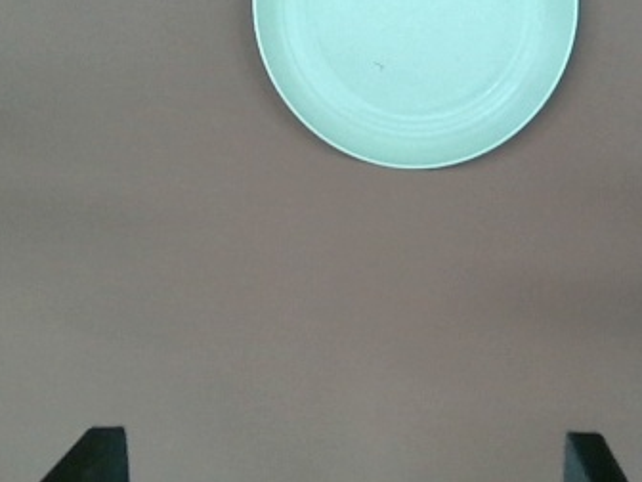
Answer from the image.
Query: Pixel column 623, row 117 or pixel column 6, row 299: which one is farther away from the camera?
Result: Pixel column 6, row 299.
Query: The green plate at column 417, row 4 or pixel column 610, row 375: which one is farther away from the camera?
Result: Pixel column 610, row 375.
